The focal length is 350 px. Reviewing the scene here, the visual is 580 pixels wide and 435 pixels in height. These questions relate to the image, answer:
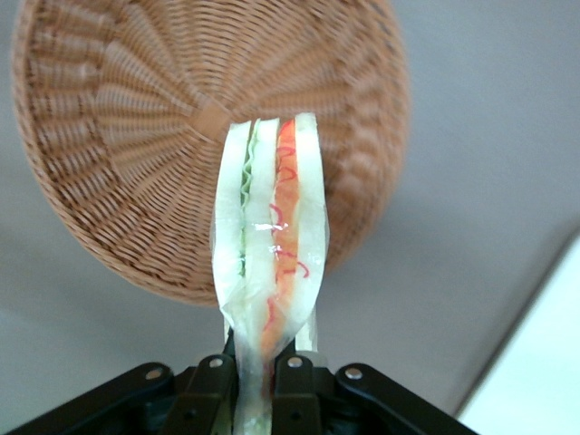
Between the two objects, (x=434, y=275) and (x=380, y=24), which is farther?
(x=434, y=275)

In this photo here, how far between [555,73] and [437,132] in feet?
0.30

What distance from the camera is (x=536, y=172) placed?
0.925ft

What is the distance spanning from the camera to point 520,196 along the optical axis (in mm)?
288

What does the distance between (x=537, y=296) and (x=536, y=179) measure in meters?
0.10

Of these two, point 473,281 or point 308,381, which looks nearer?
point 308,381

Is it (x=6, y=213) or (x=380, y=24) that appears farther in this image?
(x=6, y=213)

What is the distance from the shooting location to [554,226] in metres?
0.29

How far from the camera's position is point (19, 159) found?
1.113ft

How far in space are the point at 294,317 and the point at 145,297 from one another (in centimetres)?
27.9

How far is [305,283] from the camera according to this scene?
14.1 cm

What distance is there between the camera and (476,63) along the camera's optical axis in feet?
0.87

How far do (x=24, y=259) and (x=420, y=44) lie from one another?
43.5 centimetres

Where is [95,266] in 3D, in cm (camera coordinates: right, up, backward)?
(-20.4, -4.6, -36.3)

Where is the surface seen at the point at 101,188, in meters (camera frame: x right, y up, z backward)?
(-0.169, 0.030, -0.308)

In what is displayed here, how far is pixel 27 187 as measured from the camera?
34.7 centimetres

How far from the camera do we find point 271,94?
0.911 ft

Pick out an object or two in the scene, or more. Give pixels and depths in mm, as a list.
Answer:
- tray [535,372]: 329 mm
- basket [162,135]: 300 mm
- sandwich [269,263]: 143 mm
